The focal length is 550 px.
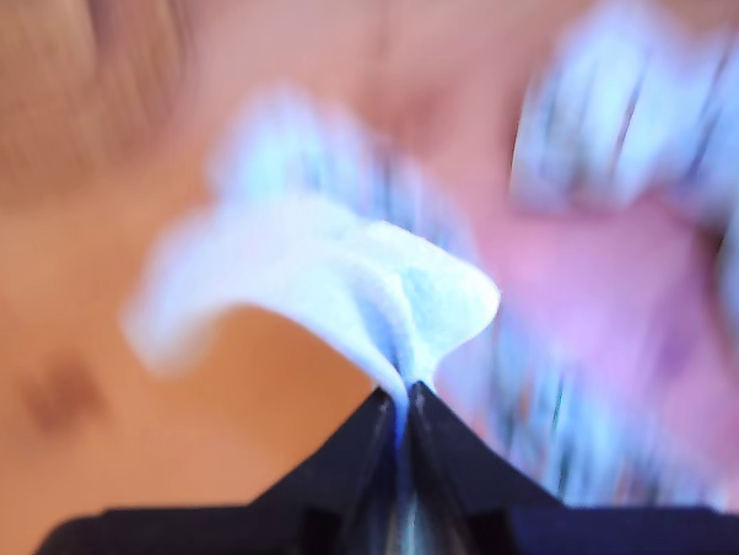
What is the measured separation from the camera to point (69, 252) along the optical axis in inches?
13.34

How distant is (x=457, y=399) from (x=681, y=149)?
0.590ft

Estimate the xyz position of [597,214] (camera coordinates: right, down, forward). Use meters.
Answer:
(0.127, -0.035, 0.307)

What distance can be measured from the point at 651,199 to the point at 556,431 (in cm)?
14.4

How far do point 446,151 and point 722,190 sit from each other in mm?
148

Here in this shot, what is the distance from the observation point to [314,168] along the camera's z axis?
33.1 centimetres

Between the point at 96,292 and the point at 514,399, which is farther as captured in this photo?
the point at 96,292

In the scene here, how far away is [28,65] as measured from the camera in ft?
1.10

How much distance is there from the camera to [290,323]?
30.5cm

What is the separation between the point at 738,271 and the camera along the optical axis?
270mm

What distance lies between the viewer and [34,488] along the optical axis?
11.37 inches

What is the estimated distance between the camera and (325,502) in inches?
3.09

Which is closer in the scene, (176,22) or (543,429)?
(543,429)

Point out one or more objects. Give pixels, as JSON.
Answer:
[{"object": "plain pale blue sock", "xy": [338, 267]}]

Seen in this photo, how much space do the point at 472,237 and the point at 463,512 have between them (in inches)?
9.62

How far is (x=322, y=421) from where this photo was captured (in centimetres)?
28.3

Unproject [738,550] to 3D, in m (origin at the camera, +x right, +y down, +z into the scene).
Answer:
(0.035, 0.026, 0.051)
